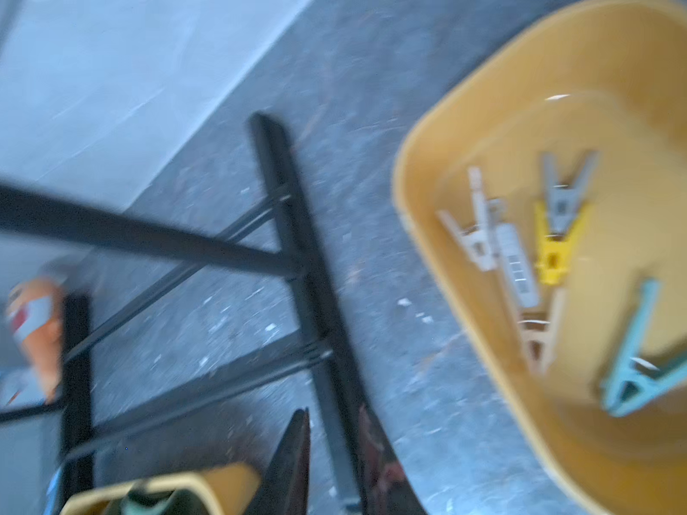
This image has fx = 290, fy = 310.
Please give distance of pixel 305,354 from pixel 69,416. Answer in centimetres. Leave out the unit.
53.1
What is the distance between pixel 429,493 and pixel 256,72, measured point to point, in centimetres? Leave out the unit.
50.9
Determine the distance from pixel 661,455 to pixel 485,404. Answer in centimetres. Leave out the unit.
9.2
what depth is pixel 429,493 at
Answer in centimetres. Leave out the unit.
23.5
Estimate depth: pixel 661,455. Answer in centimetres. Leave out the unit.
17.3
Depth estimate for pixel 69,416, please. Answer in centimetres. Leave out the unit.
49.3
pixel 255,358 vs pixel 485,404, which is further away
pixel 255,358
